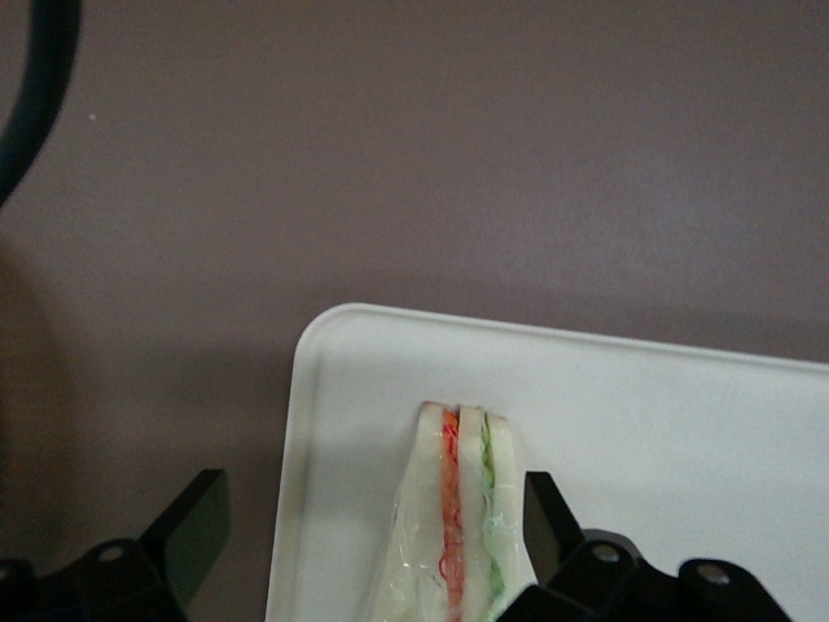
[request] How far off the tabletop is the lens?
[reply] about 10.7 inches
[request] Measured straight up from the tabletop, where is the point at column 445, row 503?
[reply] about 1.4 inches
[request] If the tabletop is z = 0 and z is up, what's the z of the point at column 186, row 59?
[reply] about 0.0 inches
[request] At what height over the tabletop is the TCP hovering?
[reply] about 4.4 inches
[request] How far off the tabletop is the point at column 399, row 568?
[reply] about 1.4 inches
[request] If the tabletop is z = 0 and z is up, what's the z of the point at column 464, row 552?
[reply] about 1.9 inches
